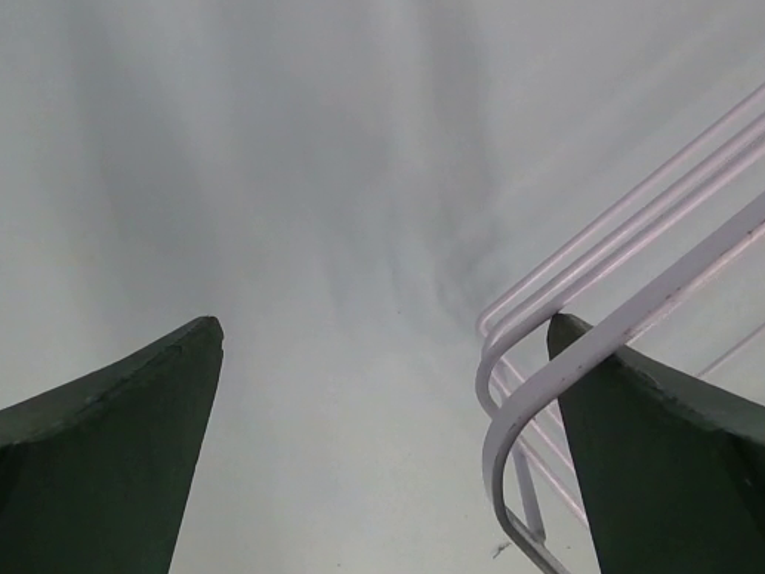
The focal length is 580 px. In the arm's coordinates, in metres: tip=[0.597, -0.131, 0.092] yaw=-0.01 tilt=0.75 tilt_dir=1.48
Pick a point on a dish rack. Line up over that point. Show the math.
Dish rack: pixel (715, 172)
Spot straight below the gripper: (375, 273)
Error right in the picture ≈ 0.130 m
Error up in the picture ≈ 0.036 m
Picture right, in the arm's axes = (cos(yaw), sin(yaw)) = (cos(-0.01), sin(-0.01)) = (1.000, -0.010)
Picture up, in the arm's axes = (-sin(yaw), cos(yaw)) = (0.010, 1.000)
Move = error right × picture right + error up × picture up = 0.130 × (1.000, -0.010) + 0.036 × (0.010, 1.000) = (0.130, 0.035) m
New position = tip + move = (0.597, -0.131) + (0.130, 0.035) = (0.727, -0.096) m
Length of the move = √(0.130² + 0.035²) = 0.135 m
Lined up to begin with (within 0.02 m)? 0.135 ≥ 0.02, so no
